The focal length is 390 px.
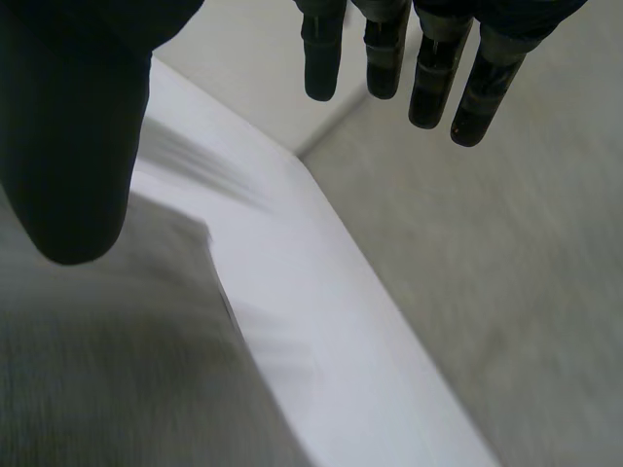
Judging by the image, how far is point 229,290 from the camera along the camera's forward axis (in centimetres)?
32.9

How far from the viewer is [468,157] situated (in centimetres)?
71.8

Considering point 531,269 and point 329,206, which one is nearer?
point 531,269

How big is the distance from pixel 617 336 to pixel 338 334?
402mm

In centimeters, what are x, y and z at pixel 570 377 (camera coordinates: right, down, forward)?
(37.4, 20.9, 54.1)

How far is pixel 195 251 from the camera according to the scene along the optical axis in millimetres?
328

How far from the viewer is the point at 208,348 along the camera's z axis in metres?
0.26

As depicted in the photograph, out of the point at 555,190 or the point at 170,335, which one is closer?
the point at 170,335

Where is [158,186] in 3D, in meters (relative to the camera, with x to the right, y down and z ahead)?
(-0.140, -0.041, 0.357)

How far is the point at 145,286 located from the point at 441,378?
0.54 metres

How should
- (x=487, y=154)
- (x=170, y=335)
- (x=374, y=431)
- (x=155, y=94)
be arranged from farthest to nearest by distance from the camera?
(x=487, y=154), (x=155, y=94), (x=374, y=431), (x=170, y=335)

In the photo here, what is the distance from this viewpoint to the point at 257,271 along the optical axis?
397 millimetres

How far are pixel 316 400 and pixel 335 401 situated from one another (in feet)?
0.10

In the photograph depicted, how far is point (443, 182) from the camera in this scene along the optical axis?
73.4 cm

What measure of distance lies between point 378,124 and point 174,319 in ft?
2.38

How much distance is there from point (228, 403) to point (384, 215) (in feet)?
1.98

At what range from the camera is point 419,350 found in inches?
25.15

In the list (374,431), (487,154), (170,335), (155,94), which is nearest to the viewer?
(170,335)

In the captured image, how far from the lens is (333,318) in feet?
1.52

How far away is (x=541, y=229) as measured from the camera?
0.61 m

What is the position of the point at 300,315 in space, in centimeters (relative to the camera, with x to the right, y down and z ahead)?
(-0.8, 9.0, 40.2)

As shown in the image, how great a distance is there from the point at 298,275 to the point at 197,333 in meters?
0.22

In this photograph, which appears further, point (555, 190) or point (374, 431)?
point (555, 190)
